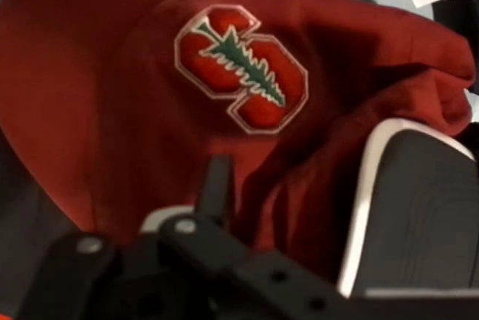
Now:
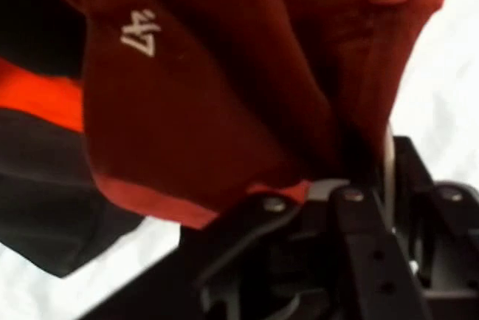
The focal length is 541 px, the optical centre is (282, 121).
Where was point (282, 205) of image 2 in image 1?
on the gripper
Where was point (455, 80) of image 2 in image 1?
out of view
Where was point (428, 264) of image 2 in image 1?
on the gripper
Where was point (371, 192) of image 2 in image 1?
on the gripper
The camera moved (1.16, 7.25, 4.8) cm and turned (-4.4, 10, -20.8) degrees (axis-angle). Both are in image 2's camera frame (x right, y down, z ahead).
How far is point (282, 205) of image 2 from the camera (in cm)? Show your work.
Same point in image 1: it moves with the camera, so can't triangulate
Estimated depth ≈ 12.1 cm
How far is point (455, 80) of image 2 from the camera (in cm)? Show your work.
Same point in image 1: out of view, so can't triangulate
Estimated depth ≈ 38.7 cm
